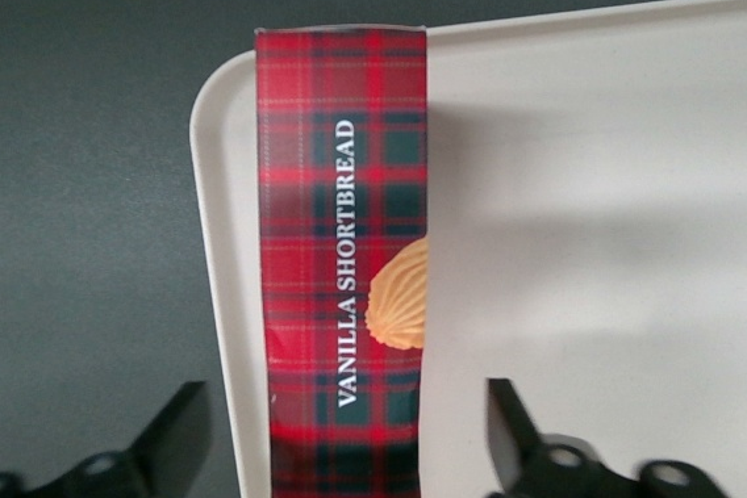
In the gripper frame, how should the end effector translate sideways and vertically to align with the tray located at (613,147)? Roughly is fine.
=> right: 0.11m / up: 0.07m
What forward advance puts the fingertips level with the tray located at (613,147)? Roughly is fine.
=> 0.07m
